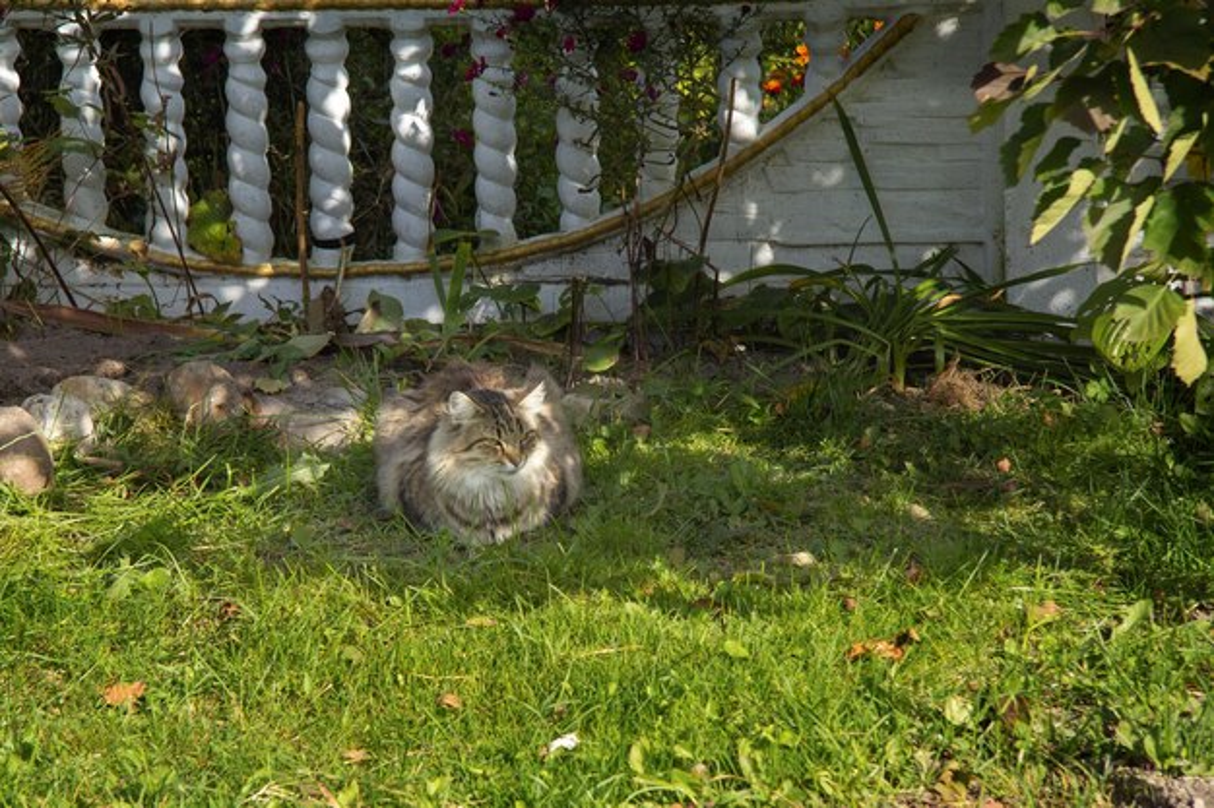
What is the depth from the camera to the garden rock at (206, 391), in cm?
545.3
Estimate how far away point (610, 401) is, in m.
5.727
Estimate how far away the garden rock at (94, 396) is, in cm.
550.0
